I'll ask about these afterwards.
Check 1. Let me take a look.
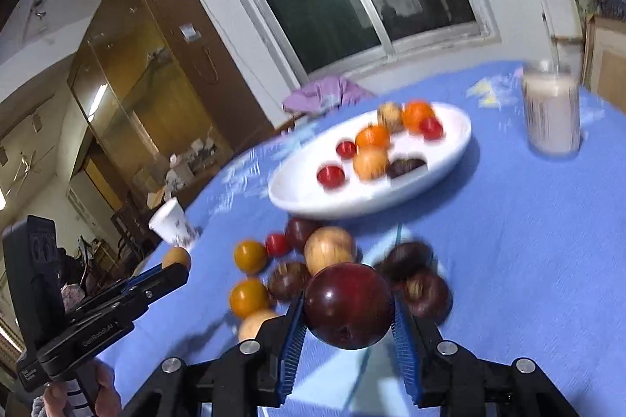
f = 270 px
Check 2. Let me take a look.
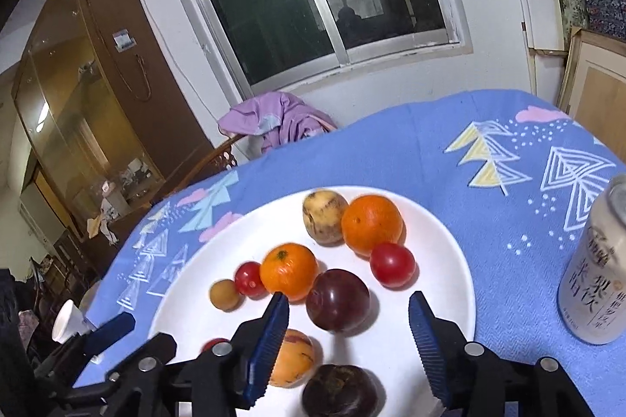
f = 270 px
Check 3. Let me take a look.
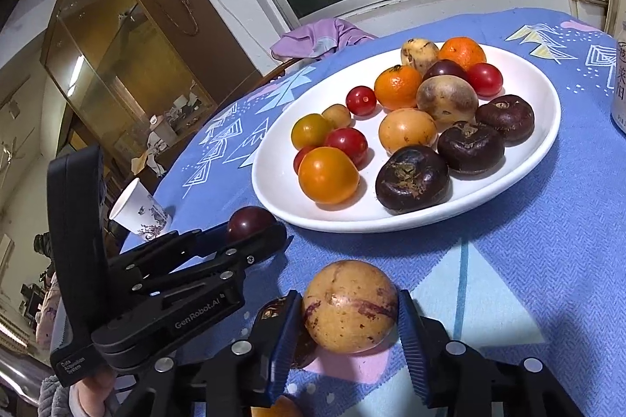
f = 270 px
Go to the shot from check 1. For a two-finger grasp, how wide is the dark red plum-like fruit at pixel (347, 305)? 0.037 m
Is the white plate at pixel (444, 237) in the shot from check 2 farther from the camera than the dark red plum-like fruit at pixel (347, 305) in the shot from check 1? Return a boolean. true
